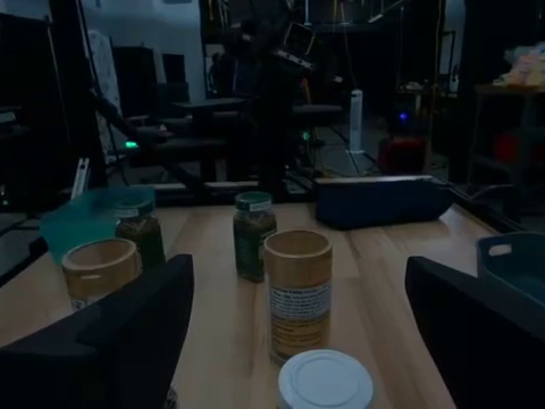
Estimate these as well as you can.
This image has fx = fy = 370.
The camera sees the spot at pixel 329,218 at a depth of 0.634 m.
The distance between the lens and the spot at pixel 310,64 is 0.574 m.
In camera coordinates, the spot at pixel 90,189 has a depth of 0.721 m.
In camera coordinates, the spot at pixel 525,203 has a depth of 3.079 m.
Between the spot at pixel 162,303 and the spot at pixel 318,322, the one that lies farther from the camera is the spot at pixel 318,322.
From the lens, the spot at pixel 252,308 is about 0.412 m away.
